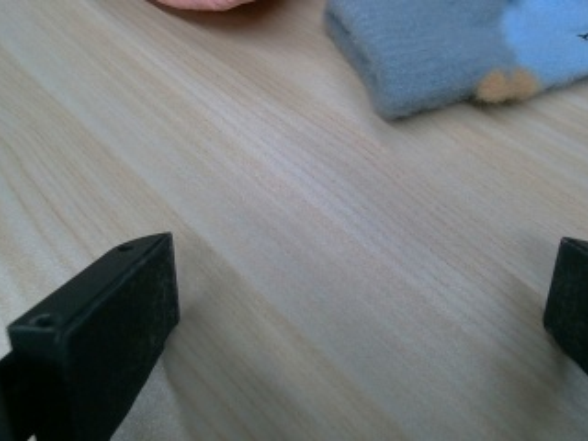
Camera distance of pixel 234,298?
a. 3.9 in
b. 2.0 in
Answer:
a
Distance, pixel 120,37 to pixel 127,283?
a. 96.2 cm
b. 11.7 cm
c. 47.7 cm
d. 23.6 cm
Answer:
b
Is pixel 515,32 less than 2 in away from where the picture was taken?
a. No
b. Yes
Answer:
a
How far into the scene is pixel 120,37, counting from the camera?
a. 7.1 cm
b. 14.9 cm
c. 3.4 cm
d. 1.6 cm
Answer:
b
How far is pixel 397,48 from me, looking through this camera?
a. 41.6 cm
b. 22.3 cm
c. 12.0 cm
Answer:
c
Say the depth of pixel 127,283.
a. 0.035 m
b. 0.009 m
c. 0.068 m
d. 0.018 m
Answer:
c
